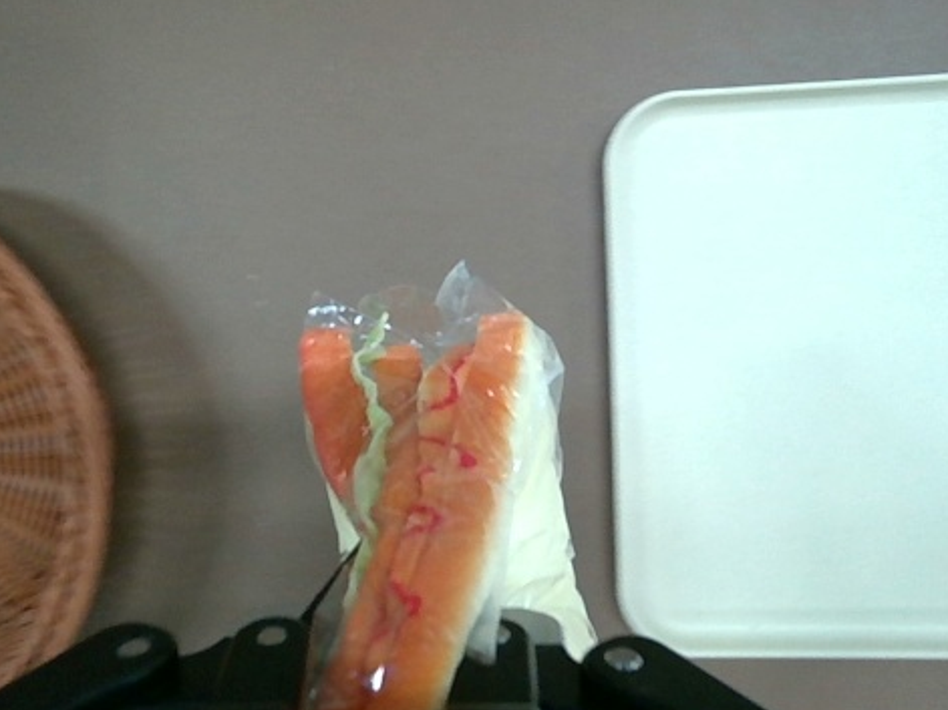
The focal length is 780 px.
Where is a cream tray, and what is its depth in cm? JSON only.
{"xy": [878, 363], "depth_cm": 36.2}
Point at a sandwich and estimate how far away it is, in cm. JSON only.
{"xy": [425, 517], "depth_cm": 12.1}
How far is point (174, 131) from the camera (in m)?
0.395
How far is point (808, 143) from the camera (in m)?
0.359
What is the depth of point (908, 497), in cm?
36.4
